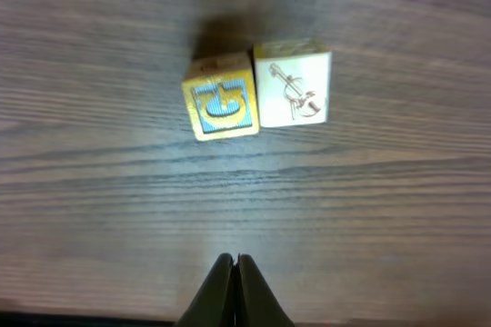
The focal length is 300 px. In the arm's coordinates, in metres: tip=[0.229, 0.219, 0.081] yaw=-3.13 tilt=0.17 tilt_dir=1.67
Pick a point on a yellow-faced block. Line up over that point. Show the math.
Yellow-faced block: at (219, 82)
Where the gripper would land: (232, 136)
Gap right in the image ~ -0.006 m
Gap up in the image ~ 0.042 m
Image right, in the arm's axes = (cos(yaw), sin(yaw)) = (cos(-3.13), sin(-3.13)) = (-1.000, -0.012)
Image up, in the arm's axes = (-sin(yaw), cos(yaw)) = (0.012, -1.000)
Move = gap right * image right + gap up * image up = -0.006 * (-1.000, -0.012) + 0.042 * (0.012, -1.000) = (0.007, -0.042) m
New position = tip + move = (0.229, 0.219) + (0.007, -0.042) = (0.236, 0.177) m
Length of the move = sqrt(0.007**2 + (-0.042)**2) = 0.043 m
Lined up already (within 0.02 m)? 0.043 >= 0.02, so no
